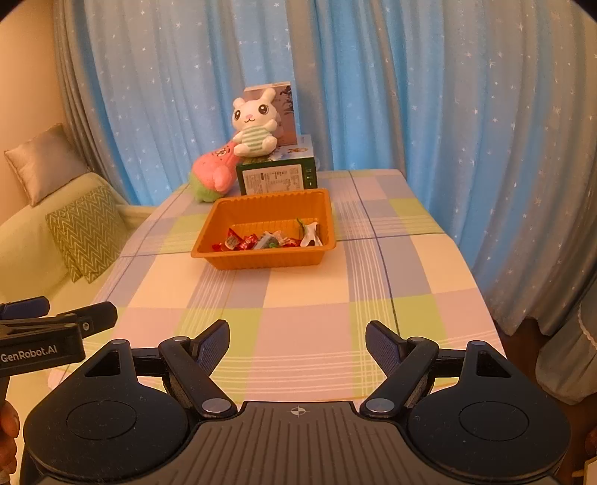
Before I pick it up, is the orange tray wider than 50cm?
a: No
b: Yes
a
The green zigzag-patterned cushion at (88, 230) from the white plush rabbit at (253, 118), distance?
a: 268cm
b: 167cm
c: 105cm
d: 428cm
c
Depth estimate for the green zigzag-patterned cushion at (88, 230), please.
a: 77cm
b: 109cm
b
